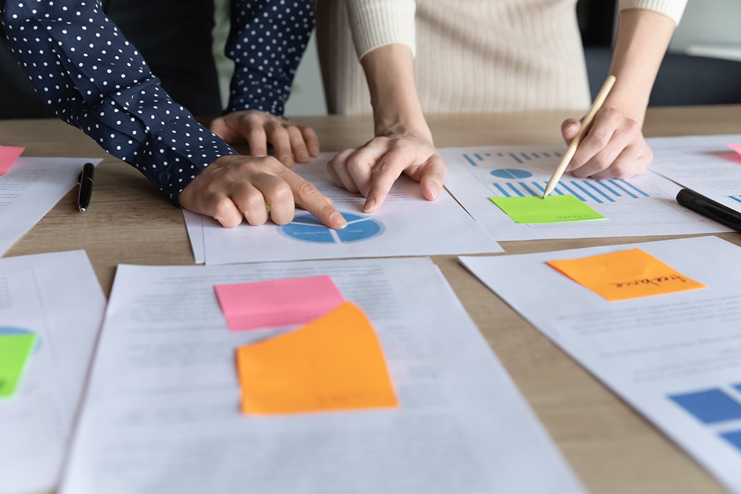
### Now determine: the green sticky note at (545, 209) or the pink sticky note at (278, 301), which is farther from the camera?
green sticky note

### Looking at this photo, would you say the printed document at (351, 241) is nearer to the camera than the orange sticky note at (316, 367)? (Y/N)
N

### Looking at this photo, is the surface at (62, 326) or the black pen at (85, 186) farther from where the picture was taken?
black pen at (85, 186)

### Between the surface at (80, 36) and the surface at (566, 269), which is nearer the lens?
surface at (566, 269)

